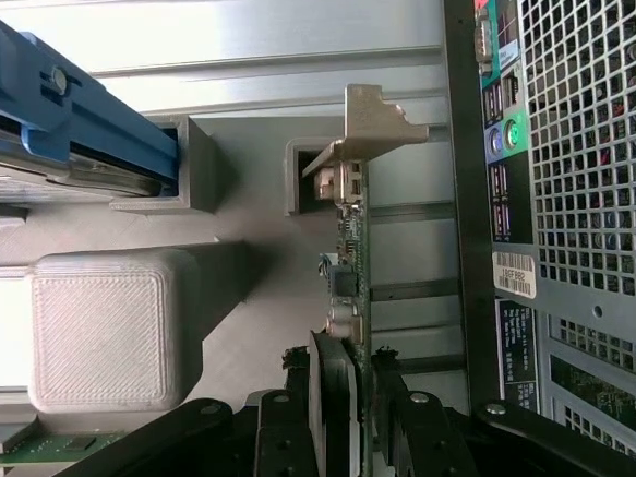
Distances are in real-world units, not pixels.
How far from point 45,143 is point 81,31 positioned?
0.551 ft

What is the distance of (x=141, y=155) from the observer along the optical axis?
5.57 inches

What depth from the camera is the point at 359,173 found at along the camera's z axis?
5.36 inches

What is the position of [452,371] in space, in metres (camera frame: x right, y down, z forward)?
(0.070, 0.070, 0.223)

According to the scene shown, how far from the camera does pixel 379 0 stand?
21.8cm

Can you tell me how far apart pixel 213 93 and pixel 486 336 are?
0.182 meters

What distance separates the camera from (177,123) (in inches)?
6.87

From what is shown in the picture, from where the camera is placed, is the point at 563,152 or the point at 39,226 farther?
the point at 39,226

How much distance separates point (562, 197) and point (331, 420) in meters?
0.108

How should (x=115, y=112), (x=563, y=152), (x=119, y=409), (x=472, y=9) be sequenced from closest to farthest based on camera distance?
(x=119, y=409)
(x=115, y=112)
(x=563, y=152)
(x=472, y=9)

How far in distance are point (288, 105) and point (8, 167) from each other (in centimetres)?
14.4

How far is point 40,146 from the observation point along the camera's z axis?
0.088 metres

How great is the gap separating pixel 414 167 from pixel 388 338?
3.52 inches

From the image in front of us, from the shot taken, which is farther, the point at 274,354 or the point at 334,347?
the point at 274,354

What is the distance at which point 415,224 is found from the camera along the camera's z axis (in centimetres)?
22.1

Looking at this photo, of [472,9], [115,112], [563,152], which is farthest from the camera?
[472,9]

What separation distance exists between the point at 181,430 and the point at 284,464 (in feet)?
0.087

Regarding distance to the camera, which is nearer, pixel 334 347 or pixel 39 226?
pixel 334 347

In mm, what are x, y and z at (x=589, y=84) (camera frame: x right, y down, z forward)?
(83, -47, 130)

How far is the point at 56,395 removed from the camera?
0.075 metres

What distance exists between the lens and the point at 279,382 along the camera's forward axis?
216mm

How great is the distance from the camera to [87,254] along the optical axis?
0.079 m

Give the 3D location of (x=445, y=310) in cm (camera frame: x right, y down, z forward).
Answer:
(6.6, 3.7, 22.3)
